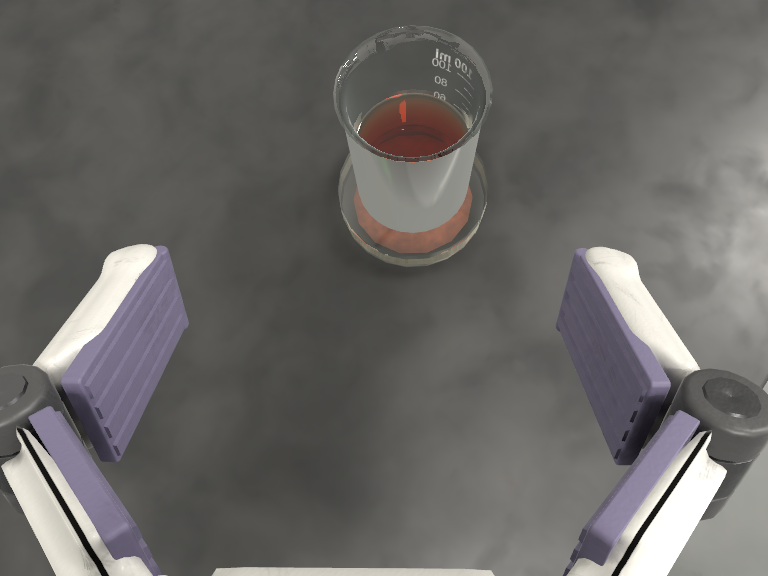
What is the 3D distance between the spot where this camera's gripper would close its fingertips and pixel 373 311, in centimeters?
12.3

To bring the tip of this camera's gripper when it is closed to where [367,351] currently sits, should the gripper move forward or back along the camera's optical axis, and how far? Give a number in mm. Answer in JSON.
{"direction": "forward", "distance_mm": 118}

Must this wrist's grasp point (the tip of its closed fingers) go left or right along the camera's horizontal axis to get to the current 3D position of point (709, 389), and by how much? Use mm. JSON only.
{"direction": "right", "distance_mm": 58}

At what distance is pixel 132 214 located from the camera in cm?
28.0

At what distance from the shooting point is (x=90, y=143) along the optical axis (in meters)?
0.29

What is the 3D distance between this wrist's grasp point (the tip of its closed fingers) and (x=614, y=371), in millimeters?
59

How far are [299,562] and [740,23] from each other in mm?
353

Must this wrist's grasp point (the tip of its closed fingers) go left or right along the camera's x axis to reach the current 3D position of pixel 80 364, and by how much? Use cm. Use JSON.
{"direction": "left", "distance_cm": 5.1}

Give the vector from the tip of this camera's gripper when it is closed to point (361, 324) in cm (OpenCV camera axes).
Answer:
(-0.8, 1.8, 12.1)

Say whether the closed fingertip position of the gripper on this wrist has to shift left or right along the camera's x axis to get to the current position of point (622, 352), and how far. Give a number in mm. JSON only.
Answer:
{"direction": "right", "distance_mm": 49}

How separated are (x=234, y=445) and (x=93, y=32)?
0.25 meters

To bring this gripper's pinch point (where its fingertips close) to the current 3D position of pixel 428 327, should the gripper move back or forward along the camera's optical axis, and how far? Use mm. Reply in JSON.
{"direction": "forward", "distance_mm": 119}

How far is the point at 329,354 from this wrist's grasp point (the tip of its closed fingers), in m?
0.12

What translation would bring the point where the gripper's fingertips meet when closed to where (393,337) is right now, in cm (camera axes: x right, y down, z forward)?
(0.8, 2.4, 11.9)

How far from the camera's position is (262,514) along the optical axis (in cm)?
23.6

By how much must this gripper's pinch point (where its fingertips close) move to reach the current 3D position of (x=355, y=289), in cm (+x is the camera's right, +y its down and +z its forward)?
(-1.1, 0.1, 12.6)

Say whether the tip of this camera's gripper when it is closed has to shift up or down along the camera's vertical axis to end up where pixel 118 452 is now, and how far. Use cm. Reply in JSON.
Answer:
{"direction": "down", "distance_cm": 3.3}

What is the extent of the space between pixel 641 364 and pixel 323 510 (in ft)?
0.58

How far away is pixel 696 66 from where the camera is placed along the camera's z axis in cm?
28.8

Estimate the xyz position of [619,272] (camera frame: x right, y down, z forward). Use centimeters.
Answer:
(5.2, -0.3, 11.9)
